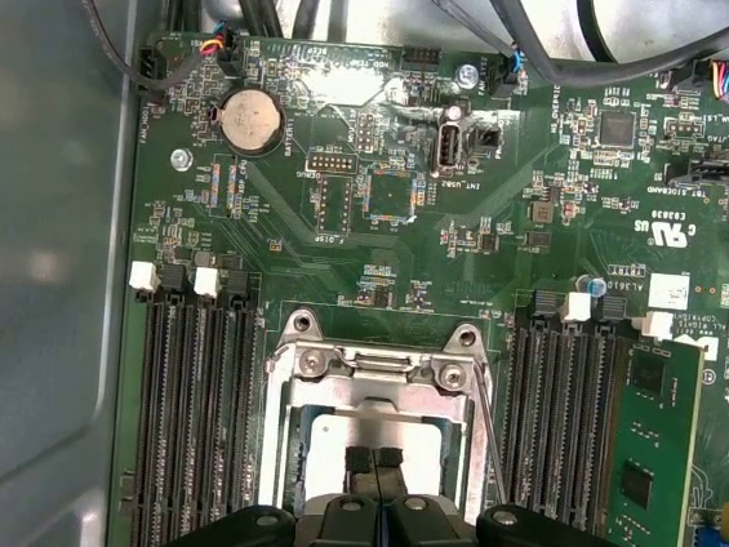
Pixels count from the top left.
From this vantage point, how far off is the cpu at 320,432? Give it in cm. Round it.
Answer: 17
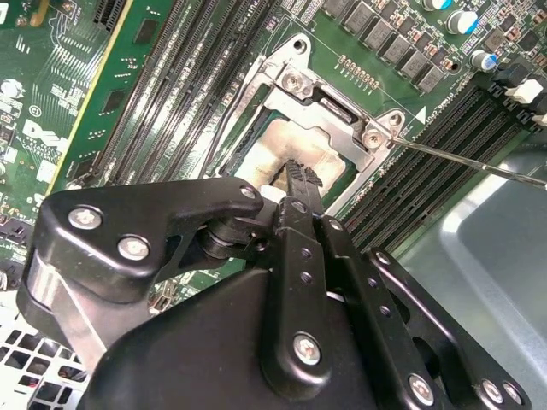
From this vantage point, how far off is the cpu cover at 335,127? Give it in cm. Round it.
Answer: 15
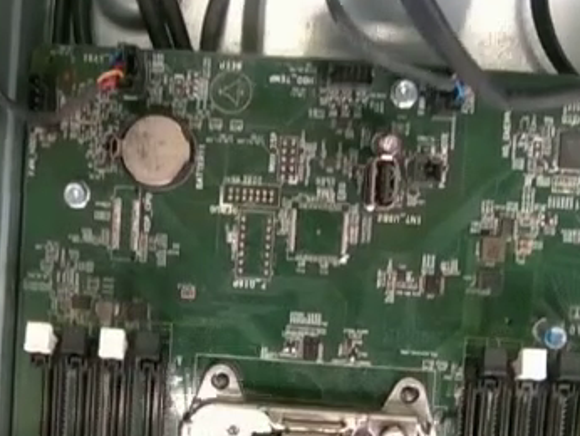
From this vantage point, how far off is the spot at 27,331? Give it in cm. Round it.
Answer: 18
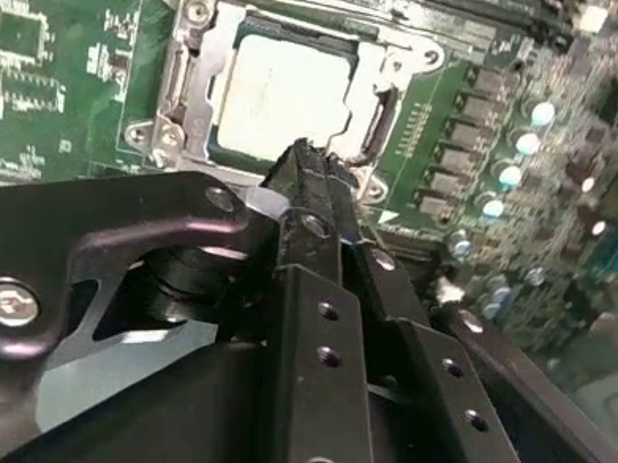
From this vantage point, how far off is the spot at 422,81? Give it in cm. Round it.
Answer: 23
